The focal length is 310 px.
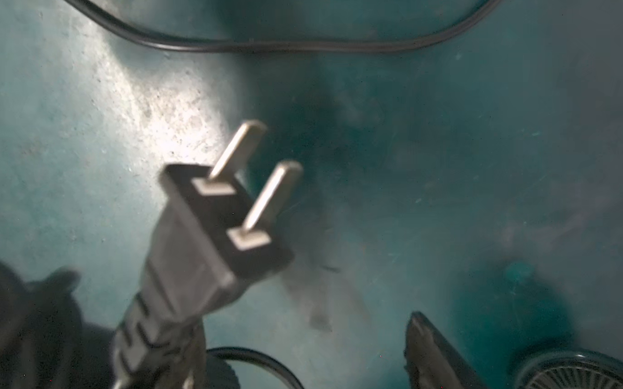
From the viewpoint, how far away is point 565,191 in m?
0.159

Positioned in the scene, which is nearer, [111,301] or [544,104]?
[544,104]

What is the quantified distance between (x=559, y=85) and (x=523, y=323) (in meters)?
0.123

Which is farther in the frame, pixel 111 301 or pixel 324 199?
pixel 111 301

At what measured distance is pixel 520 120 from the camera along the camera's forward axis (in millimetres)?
148

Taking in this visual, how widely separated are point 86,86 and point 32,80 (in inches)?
1.12

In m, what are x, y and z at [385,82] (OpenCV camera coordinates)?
(0.035, -0.050, 0.143)

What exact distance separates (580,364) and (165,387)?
0.683ft

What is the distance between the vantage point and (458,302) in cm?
18.3

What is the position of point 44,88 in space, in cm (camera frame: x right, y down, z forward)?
(-13.8, -5.1, 14.8)

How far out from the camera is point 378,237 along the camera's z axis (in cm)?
17.1

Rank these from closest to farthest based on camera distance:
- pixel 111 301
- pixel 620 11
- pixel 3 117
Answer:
pixel 620 11
pixel 3 117
pixel 111 301

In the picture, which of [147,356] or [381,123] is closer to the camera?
[147,356]

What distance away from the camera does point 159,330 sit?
0.080m

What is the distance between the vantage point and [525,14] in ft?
0.431

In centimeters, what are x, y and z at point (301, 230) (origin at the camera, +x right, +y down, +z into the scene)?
(-0.5, 1.7, 17.1)

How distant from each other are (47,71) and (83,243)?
0.091 meters

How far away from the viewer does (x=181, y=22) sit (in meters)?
0.135

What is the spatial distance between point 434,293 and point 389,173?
71 mm

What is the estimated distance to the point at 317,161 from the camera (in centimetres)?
15.7

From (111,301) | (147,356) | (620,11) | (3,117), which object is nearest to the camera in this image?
(147,356)

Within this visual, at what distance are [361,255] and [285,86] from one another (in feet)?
0.310

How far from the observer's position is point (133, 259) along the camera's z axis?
0.593 feet
